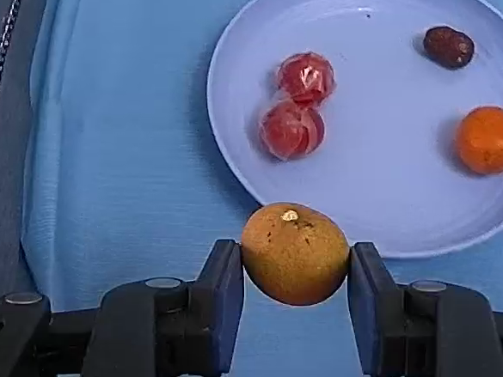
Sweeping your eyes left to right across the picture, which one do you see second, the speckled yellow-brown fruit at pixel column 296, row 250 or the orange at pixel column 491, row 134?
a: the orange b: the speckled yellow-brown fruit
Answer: a
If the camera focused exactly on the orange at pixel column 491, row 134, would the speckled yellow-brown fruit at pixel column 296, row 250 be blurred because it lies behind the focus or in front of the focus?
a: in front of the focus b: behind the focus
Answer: a
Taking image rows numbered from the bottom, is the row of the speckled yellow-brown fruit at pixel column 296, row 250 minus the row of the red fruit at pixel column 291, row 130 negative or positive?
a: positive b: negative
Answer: b
